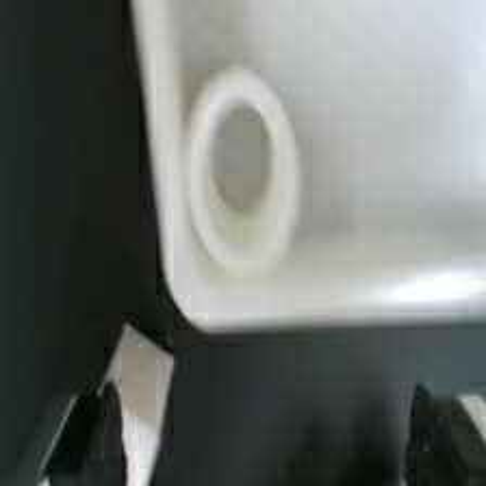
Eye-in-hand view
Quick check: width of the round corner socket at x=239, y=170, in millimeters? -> Roughly 37 millimeters
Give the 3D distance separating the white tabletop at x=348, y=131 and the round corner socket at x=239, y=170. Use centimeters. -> Roughly 4.2 centimeters
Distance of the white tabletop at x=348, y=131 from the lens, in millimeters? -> Roughly 132 millimeters
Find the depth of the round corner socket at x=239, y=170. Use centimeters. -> Roughly 13.2 centimeters
